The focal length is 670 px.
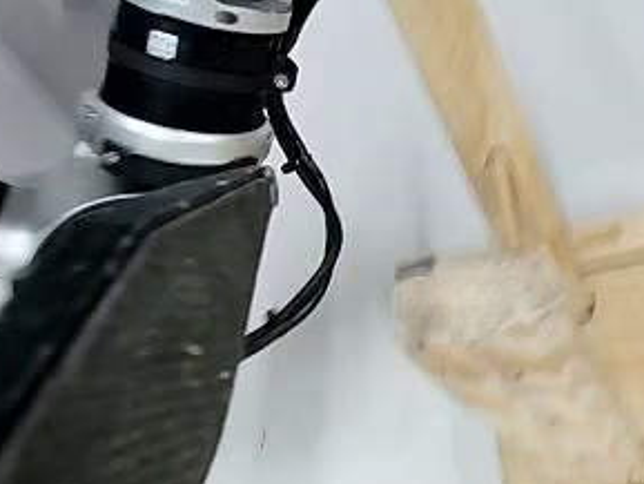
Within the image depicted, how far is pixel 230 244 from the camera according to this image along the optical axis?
0.092 meters

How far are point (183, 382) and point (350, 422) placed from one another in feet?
1.128

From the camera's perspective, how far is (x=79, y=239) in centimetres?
7.5

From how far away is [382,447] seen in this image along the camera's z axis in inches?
15.53

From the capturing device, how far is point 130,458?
72 mm

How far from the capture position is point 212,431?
3.52 inches

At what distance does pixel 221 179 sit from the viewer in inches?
3.72

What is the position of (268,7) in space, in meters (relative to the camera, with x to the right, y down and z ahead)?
(-0.020, -0.089, 0.260)

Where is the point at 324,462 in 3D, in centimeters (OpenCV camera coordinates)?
(0.4, 12.1, 40.0)

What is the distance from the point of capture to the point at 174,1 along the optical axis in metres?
0.252

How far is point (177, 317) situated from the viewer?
0.253ft

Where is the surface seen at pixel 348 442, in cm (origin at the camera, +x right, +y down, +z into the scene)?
(1.7, 11.2, 40.3)

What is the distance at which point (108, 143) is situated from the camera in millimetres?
284
